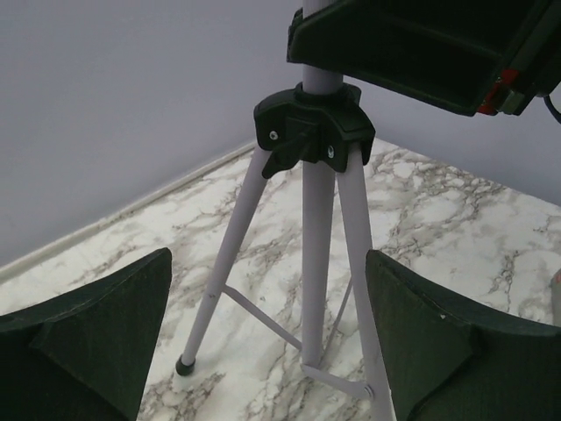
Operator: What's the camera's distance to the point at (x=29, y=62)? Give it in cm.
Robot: approx. 41 centimeters
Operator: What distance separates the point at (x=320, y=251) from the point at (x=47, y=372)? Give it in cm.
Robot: approx. 17 centimeters
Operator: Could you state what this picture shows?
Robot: The picture shows a light-coloured tripod stand with a black joint on a marble-patterned surface, viewed between two dark gripper fingers.
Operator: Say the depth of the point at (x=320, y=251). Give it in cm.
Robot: approx. 23 centimeters
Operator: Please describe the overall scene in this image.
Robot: A light-coloured tripod stand with a black joint stands on a white surface with grey marble-like veining, in front of a plain pale wall. A dark object is partly visible at the upper right beside the top of the stand. Two dark gripper fingers extend into view from the lower left and lower right.
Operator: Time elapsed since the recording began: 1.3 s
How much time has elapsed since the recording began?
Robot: The elapsed time is 1.3 s.
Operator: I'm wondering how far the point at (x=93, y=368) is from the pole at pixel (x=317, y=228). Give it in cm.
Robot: approx. 15 centimeters
